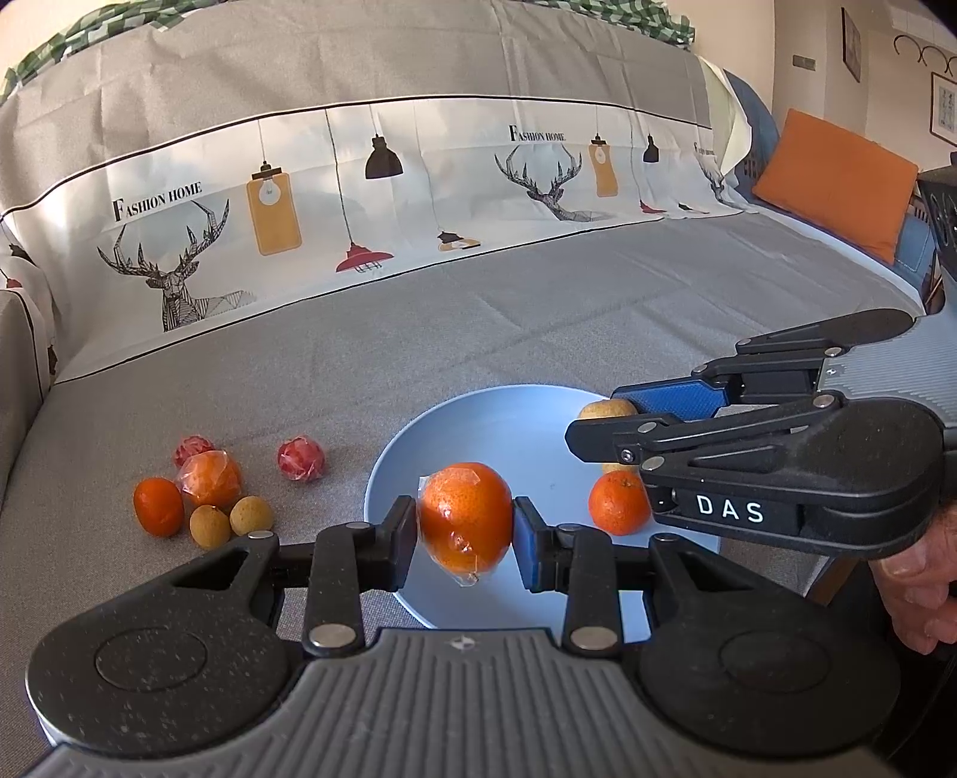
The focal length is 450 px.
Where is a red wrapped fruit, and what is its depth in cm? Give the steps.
Location: (301, 459)
Edges: (301, 435), (301, 482)
Apparent span = 482 − 435 = 47 px
Real span ≈ 2.9 cm
Distance from the camera = focal length × real span ÷ apparent span = 450 × 2.9 ÷ 47 = 27.8 cm
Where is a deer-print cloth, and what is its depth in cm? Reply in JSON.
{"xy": [357, 197], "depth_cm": 56.6}
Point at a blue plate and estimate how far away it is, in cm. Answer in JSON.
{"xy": [478, 431], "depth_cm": 30.0}
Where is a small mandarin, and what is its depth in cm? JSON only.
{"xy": [618, 503], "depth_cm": 22.6}
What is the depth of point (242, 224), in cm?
50.2
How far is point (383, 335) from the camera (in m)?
0.419
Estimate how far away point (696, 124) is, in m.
0.869
